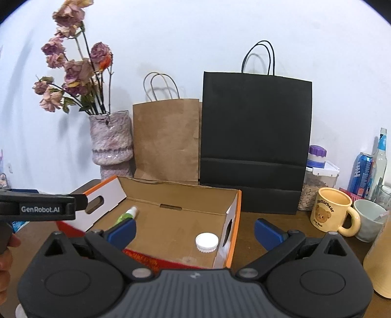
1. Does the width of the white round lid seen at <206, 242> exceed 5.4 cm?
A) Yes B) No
B)
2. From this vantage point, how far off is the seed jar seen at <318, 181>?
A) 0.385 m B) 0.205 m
A)
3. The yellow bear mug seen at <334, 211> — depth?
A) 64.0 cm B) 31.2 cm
B)
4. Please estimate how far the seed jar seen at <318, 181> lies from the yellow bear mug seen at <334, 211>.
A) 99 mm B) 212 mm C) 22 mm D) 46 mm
A)
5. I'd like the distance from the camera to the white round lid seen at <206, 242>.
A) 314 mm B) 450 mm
A)
